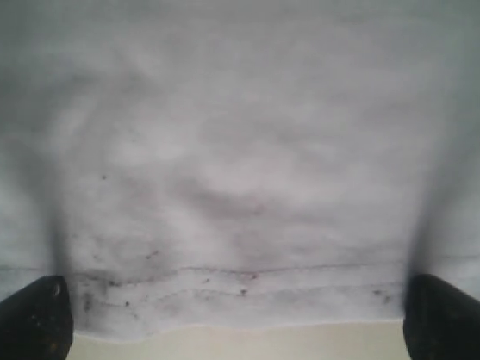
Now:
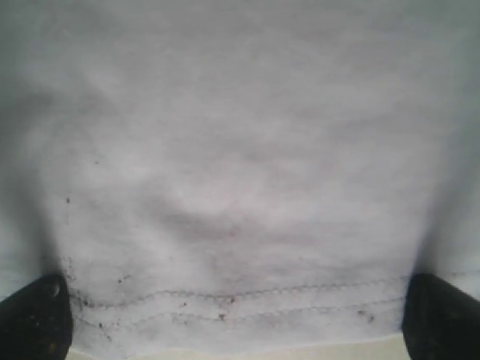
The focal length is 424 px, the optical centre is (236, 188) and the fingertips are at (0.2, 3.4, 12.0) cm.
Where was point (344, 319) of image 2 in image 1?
[361, 298]
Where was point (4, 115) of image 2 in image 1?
[47, 93]
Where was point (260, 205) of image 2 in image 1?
[283, 186]
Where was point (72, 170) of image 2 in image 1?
[109, 148]
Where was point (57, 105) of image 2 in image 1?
[98, 84]
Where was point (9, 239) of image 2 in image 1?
[40, 217]
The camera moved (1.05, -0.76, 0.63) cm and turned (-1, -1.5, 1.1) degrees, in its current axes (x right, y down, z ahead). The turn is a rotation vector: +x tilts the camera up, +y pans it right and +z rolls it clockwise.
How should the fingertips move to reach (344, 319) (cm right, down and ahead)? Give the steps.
Match in image 1: (361, 298)
Lens distortion: small
With the camera's turn undone = (361, 298) rotated by (1, 1.5, -1.1) degrees = (375, 288)
Parallax in x = 375 - 344 = 31 px
Pixels from centre = 375 - 236 = 139 px
Depth = (focal length * move right - pixels from centre * move ahead) / parallax = (424 * 1.05 - 139 * 0.63) / 31 = (445.2 - 87.57) / 31 = 357.63 / 31 = 11.5 cm
Right of the camera = (x - centre x) * depth / focal length = (344 - 236) * 11.5 / 424 = 2.9 cm
Down from the camera = (y - centre y) * depth / focal length = (319 - 188) * 11.5 / 424 = 3.6 cm
Offset = (right, down, depth) - fingertips = (2.9, 3.6, 11.5) - (0.2, 3.4, 12.0) = (2.7, 0.2, -0.5) cm
Between the fingers? maybe
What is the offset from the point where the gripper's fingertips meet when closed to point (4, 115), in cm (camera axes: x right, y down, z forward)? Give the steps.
Match in image 1: (47, 93)
Lens distortion: small
With the camera's turn undone = (47, 93) rotated by (1, 1.5, -1.1) degrees = (58, 90)
Parallax in x = 58 - 4 = 54 px
Pixels from centre = 58 - 236 = -178 px
Depth = (focal length * move right - pixels from centre * move ahead) / parallax = (424 * 1.05 - (-178) * 0.63) / 54 = (445.2 - (-112.14)) / 54 = 557.34 / 54 = 10.3 cm
Right of the camera = (x - centre x) * depth / focal length = (4 - 236) * 10.3 / 424 = -5.6 cm
Down from the camera = (y - centre y) * depth / focal length = (115 - 188) * 10.3 / 424 = -1.8 cm
Offset = (right, down, depth) - fingertips = (-5.6, -1.8, 10.3) - (0.2, 3.4, 12.0) = (-5.8, -5.2, -1.7) cm
Between the fingers? no
